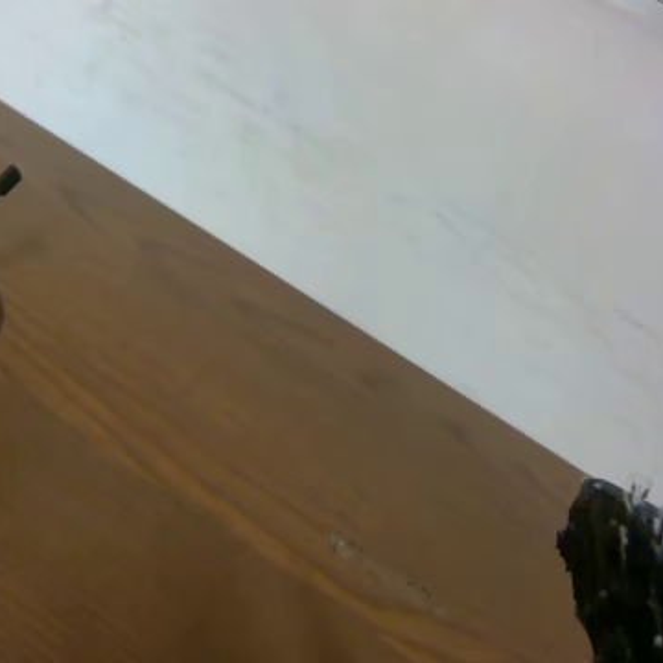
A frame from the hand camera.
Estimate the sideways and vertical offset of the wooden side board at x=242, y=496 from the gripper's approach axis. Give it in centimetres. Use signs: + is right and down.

(-0.8, 16.3)

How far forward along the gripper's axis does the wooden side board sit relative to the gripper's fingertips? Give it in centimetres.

20.6

